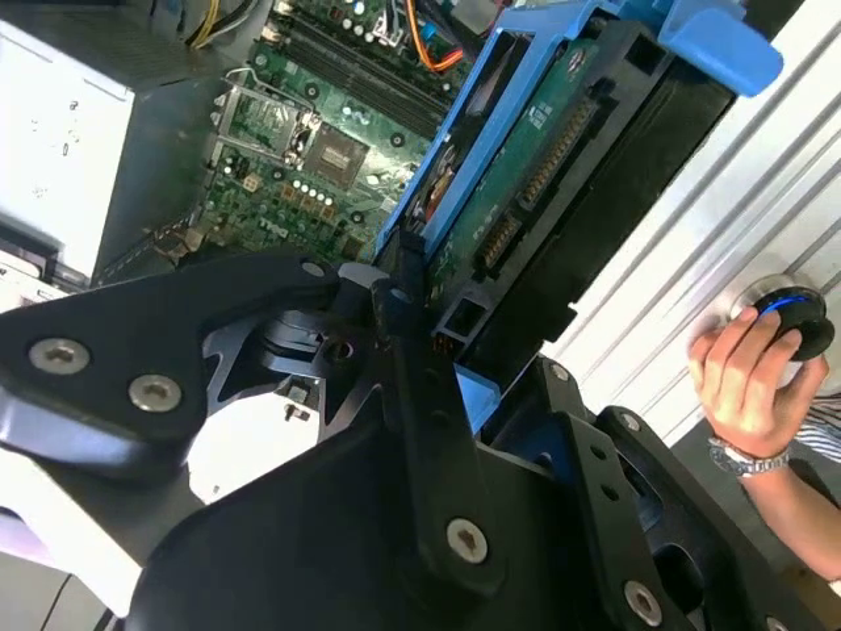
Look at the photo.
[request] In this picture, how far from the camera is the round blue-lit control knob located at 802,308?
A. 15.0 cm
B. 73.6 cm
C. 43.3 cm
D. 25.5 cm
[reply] C
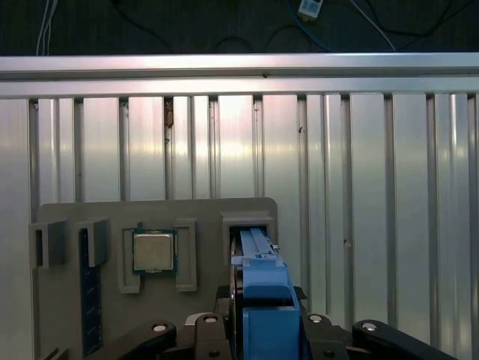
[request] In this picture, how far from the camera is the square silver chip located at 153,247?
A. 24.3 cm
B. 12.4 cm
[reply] A
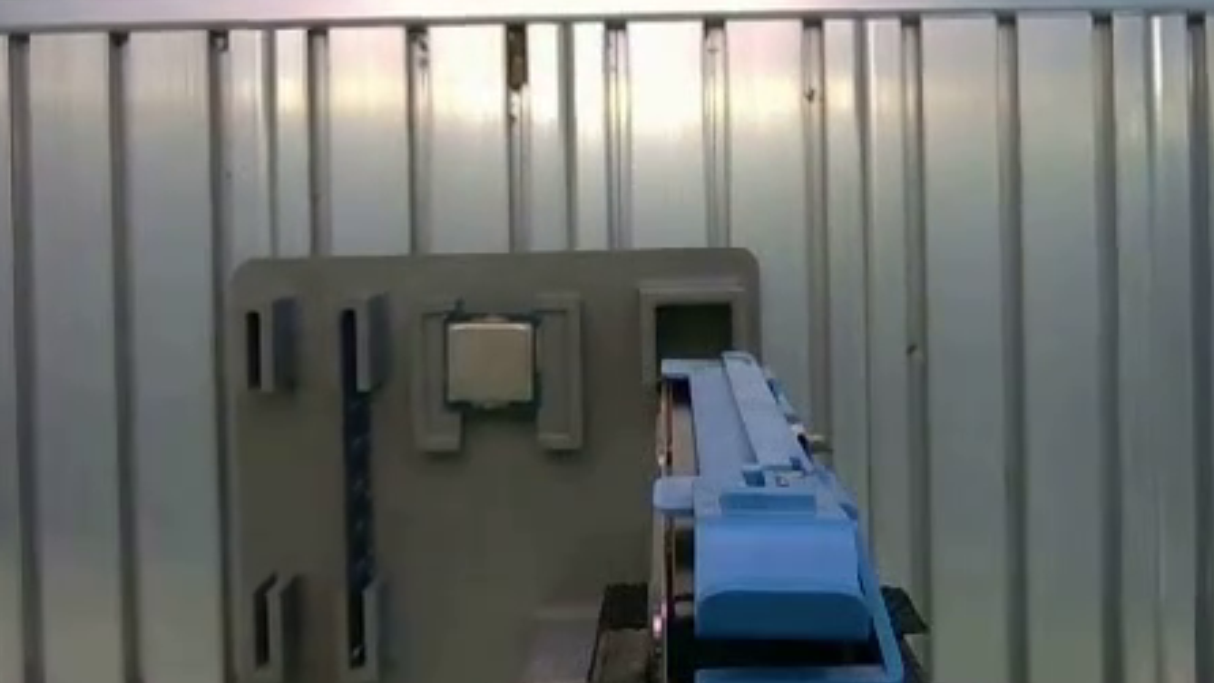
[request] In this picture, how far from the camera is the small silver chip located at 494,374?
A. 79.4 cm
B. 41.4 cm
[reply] B
